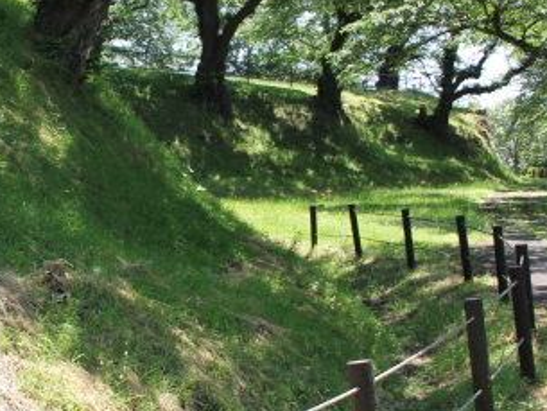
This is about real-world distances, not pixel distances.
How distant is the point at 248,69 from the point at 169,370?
53.4 meters

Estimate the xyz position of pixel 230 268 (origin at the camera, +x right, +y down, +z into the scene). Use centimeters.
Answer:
(-58, 82, 1196)

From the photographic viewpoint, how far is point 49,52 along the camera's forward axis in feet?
43.9

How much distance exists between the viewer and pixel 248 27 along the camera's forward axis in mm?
48487

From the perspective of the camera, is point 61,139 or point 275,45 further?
point 275,45

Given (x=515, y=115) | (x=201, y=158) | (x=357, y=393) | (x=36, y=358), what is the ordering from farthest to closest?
(x=515, y=115), (x=201, y=158), (x=36, y=358), (x=357, y=393)

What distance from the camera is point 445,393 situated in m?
9.98

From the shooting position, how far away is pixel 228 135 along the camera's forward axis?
32.8m

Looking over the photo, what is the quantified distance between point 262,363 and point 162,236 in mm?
3214

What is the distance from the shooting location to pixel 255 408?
7.93 m

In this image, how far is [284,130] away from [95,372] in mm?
29283

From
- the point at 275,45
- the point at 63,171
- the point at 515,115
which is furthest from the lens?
the point at 515,115

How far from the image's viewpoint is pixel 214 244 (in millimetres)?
12447

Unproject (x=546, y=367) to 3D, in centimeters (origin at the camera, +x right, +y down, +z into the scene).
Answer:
(280, 170, 1024)

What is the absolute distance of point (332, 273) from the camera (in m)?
15.4

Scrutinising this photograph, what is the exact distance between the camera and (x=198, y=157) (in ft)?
101

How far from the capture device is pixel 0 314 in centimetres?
668

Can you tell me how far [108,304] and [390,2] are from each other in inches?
906

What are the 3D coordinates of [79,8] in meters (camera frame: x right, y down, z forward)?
(-3.03, -3.11, 13.85)

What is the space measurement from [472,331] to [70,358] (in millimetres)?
3042

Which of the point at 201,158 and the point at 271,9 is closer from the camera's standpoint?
the point at 201,158

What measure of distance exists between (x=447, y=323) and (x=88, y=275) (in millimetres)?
5853

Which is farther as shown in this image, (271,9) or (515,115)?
(515,115)
